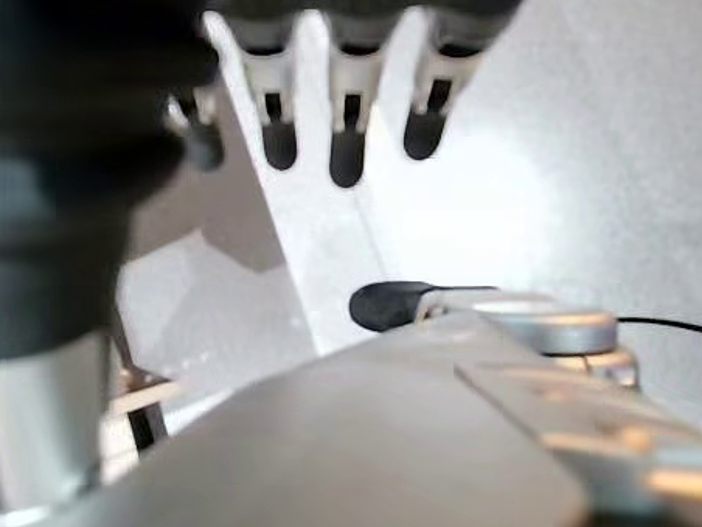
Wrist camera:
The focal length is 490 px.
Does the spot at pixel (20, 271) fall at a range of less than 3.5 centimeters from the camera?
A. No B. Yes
A

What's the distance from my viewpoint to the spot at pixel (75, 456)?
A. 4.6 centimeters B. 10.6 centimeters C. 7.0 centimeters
C

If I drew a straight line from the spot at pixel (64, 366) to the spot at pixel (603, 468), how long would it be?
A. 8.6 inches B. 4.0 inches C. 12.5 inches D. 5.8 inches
B

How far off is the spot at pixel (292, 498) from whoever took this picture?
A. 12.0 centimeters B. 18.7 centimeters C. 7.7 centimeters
C

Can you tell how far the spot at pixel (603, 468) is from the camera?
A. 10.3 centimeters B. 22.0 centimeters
A

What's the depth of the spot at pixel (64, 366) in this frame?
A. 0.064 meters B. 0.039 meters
A

